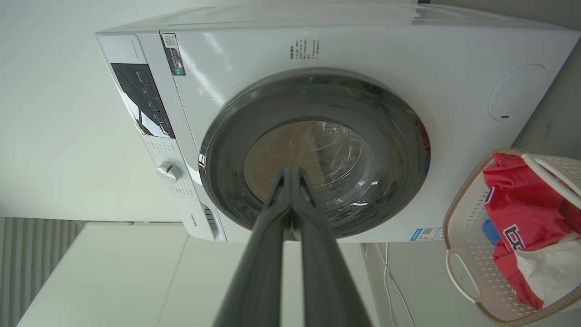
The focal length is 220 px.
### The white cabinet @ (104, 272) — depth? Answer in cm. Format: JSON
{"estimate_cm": 131.0}

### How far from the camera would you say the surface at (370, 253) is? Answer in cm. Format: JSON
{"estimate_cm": 145.2}

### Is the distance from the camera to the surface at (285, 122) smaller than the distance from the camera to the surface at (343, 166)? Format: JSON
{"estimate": true}

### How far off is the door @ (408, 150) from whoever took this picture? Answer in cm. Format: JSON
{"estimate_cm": 43.2}

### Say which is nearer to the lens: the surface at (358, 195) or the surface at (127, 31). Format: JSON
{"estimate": "surface at (127, 31)"}

